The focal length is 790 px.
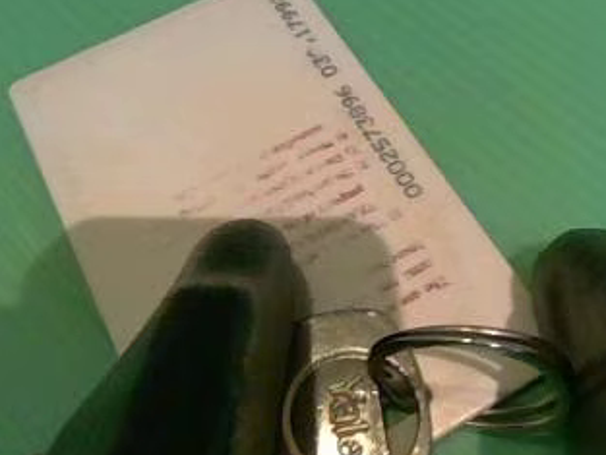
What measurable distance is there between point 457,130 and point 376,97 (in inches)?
0.55

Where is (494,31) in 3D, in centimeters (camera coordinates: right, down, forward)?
(3.3, -3.3, 13.2)

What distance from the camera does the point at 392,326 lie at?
10.4 centimetres

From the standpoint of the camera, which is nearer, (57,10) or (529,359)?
(529,359)

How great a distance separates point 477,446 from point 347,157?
0.046 metres

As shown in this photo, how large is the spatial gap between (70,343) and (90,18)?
0.194ft

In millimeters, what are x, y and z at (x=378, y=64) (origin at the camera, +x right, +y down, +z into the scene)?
(13, -27, 130)

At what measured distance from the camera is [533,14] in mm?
133

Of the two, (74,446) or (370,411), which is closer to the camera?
(74,446)

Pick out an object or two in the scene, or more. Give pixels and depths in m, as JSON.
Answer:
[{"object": "keys", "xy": [364, 415], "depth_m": 0.099}, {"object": "white card", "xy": [246, 161], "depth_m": 0.120}]

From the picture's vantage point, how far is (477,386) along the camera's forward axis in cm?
10.0

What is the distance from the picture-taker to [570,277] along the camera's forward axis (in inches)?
3.79

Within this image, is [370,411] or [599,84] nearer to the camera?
[370,411]

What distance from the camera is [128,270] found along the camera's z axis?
0.115 meters

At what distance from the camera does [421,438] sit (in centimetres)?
9.5

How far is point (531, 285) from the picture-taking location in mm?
108

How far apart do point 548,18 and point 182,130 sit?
2.57 inches

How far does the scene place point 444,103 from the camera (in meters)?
0.125
